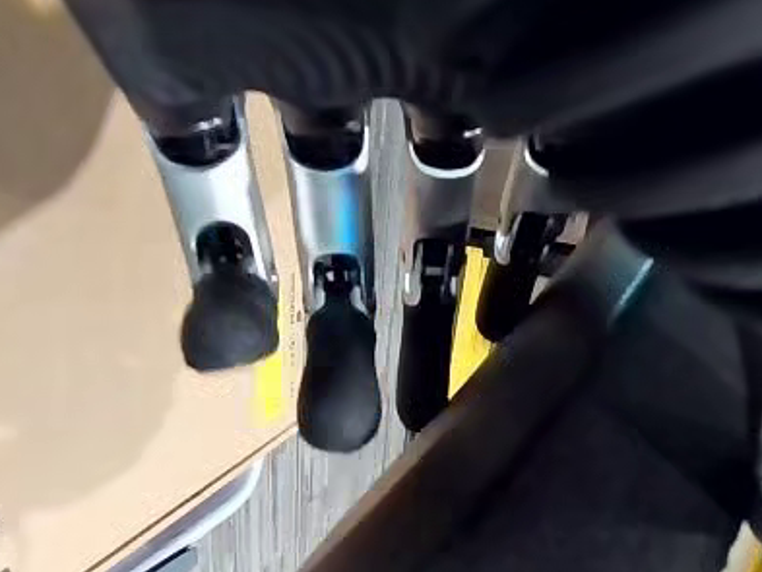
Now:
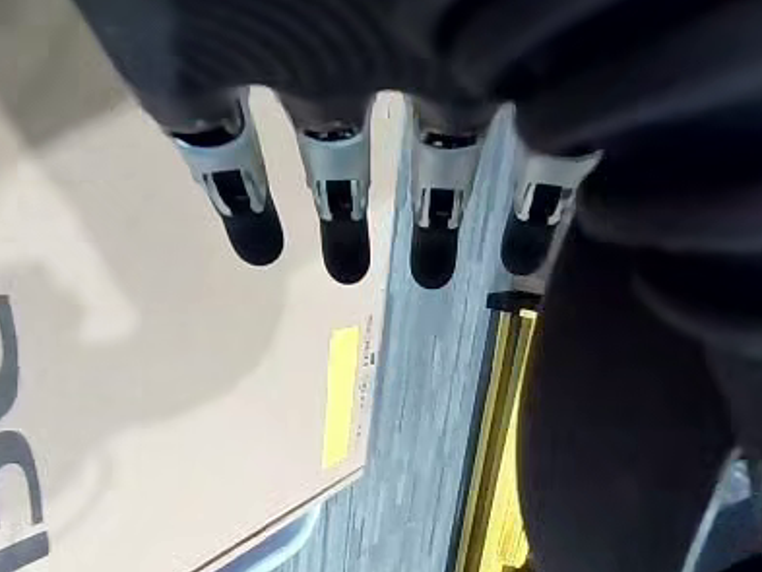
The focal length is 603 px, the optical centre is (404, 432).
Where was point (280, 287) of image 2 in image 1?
hidden
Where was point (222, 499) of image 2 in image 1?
[160, 464]
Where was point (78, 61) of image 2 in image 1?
out of view
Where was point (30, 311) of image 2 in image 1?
out of view
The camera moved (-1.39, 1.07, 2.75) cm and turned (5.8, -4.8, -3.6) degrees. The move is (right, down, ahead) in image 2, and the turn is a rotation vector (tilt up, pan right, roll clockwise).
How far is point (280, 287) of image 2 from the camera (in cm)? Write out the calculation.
In image 1: hidden, so can't triangulate
Depth ≈ 35.2 cm
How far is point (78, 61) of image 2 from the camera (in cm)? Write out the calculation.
In image 1: out of view, so can't triangulate
Depth ≈ 21.5 cm
